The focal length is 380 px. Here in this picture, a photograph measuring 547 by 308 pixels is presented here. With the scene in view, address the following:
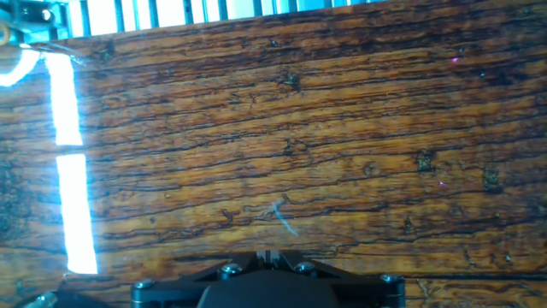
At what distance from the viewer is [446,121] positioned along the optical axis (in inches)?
17.28

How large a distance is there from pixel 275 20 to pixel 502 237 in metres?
0.357

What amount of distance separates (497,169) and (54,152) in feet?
1.671

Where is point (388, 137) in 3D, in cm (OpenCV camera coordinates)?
(12.8, -1.5, 44.1)

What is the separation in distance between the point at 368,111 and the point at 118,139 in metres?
0.291

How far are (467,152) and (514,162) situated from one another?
5.4 cm

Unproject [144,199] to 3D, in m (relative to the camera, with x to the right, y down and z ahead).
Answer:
(-0.153, 0.057, 0.450)

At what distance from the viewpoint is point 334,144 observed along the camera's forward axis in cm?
44.3

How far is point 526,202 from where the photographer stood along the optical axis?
43.8cm

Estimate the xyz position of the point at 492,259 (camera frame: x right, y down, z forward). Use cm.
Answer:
(24.6, 12.4, 44.1)

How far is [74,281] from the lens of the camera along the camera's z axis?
454 millimetres

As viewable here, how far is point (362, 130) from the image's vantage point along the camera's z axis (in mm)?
442

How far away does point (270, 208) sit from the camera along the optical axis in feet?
1.466

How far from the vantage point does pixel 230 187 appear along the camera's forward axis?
448 mm

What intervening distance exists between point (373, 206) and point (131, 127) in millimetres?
294

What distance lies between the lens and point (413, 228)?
1.452 ft

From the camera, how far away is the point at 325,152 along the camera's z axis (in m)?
0.444

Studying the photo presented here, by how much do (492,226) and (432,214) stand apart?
6.9 cm
